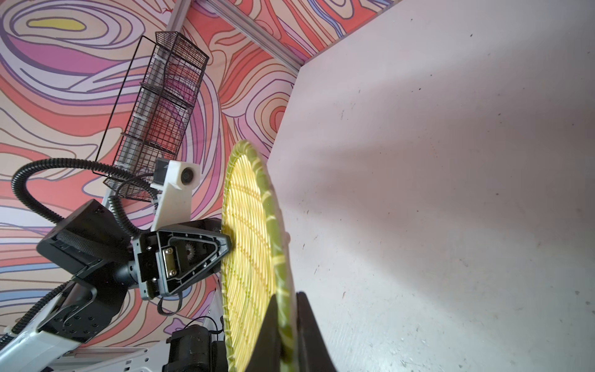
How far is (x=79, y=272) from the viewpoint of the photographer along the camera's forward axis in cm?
24.7

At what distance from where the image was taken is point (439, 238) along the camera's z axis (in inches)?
8.82

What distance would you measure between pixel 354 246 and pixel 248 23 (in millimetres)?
687

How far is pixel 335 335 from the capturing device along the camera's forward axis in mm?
292

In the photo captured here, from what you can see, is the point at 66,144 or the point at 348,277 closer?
the point at 348,277

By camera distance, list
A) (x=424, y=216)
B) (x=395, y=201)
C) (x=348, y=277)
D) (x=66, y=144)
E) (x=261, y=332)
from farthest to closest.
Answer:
(x=66, y=144), (x=348, y=277), (x=395, y=201), (x=424, y=216), (x=261, y=332)

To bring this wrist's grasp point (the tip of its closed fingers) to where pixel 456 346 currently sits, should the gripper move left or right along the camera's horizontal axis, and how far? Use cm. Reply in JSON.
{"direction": "right", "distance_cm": 14.8}

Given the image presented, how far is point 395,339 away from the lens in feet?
0.752

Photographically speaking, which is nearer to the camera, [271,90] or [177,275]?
[177,275]

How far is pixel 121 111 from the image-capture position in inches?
21.32

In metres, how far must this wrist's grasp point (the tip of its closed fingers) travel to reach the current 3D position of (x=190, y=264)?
0.174

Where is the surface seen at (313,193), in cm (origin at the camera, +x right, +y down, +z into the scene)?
(5.4, 1.5, 43.2)

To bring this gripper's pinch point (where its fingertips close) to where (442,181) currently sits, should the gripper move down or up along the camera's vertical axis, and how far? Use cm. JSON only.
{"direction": "up", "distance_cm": 5.6}

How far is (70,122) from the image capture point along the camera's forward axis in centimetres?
50.6

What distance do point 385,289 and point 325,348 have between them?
9.05 inches

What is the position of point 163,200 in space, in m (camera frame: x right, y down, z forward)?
(-0.144, 0.016, 0.242)

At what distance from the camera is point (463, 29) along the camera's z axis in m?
0.274

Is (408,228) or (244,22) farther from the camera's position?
(244,22)

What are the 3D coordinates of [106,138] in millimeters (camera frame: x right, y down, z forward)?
(-466, -114, 536)

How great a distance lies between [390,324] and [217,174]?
1.975 ft

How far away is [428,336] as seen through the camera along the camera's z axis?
0.206 metres

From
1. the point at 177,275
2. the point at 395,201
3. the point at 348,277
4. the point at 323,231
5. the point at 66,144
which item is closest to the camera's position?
the point at 177,275

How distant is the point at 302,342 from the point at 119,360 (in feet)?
1.625

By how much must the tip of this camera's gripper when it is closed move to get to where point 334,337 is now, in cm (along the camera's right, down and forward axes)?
(6.1, 14.8, 19.7)

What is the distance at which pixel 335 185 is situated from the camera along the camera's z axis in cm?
38.5

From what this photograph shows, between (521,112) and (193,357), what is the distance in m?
0.571

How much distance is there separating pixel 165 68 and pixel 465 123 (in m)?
0.650
